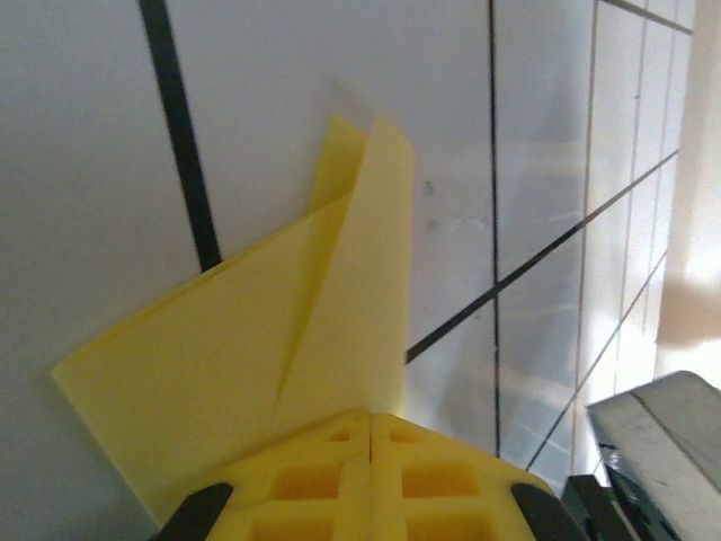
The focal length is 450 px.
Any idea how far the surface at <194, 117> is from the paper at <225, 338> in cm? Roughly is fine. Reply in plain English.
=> Just about 3 cm.
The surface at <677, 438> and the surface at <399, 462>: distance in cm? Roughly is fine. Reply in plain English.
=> roughly 5 cm
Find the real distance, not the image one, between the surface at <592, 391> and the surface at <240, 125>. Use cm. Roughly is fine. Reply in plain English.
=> Somewhere around 29 cm.
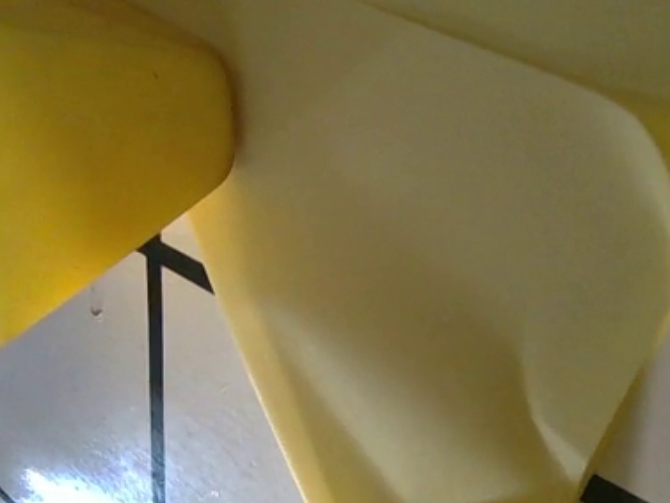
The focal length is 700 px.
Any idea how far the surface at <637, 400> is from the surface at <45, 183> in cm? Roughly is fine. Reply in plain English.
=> Just about 6 cm.
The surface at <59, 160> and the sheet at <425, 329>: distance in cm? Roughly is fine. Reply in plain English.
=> roughly 4 cm
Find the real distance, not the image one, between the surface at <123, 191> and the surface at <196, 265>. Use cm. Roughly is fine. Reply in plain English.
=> Somewhere around 3 cm.
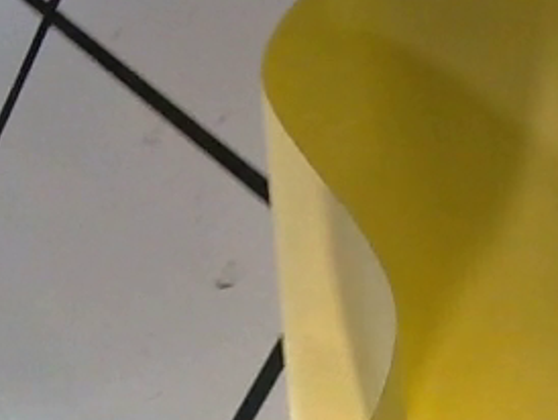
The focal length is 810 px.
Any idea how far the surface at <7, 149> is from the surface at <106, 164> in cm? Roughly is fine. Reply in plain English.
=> Just about 4 cm.
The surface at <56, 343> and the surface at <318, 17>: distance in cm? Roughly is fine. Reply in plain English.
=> roughly 9 cm
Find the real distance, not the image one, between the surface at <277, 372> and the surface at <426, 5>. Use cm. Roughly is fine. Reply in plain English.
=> Somewhere around 7 cm.
